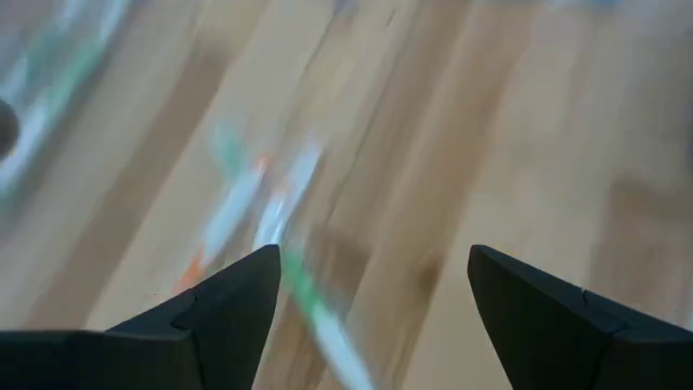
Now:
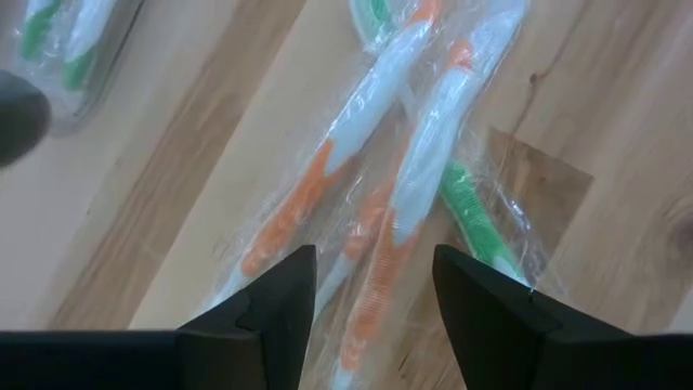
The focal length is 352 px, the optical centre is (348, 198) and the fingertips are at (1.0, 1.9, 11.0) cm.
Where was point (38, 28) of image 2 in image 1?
out of view
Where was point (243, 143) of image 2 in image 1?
[142, 243]
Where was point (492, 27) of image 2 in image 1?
[299, 168]
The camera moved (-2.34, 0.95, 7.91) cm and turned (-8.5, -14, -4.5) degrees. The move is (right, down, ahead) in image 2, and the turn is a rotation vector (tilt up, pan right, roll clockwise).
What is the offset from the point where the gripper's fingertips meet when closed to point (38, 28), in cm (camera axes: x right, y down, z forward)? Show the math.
In image 1: out of view, so can't triangulate
Depth by eye ≈ 15.1 cm
Right of the camera ≈ -13.5 cm
Down from the camera ≈ -7.4 cm
Offset = (right, down, depth) - fingertips = (-13.5, -7.4, 15.1) - (1.0, 1.9, 11.0) = (-14.5, -9.3, 4.1) cm
Between the fingers? no
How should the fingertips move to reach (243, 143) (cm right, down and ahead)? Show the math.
In image 1: (142, 243)
Lens distortion: small
With the camera's turn undone = (142, 243) rotated by (8.5, 14, 4.5) degrees = (245, 177)
Shift in y = 177 - 143 = 34 px
Pixels from centre = 177 - 198 = -21 px
Depth = (focal length * move down - pixels from centre * move ahead) / shift = (352 * 0.95 - (-21) * 7.91) / 34 = (334.4 - (-166.11)) / 34 = 500.51 / 34 = 14.7 cm
Right of the camera = (x - centre x) * depth / focal length = (243 - 348) * 14.7 / 352 = -4.4 cm
Down from the camera = (y - centre y) * depth / focal length = (143 - 198) * 14.7 / 352 = -2.3 cm
Offset = (right, down, depth) - fingertips = (-4.4, -2.3, 14.7) - (1.0, 1.9, 11.0) = (-5.4, -4.2, 3.7) cm
Between the fingers? no
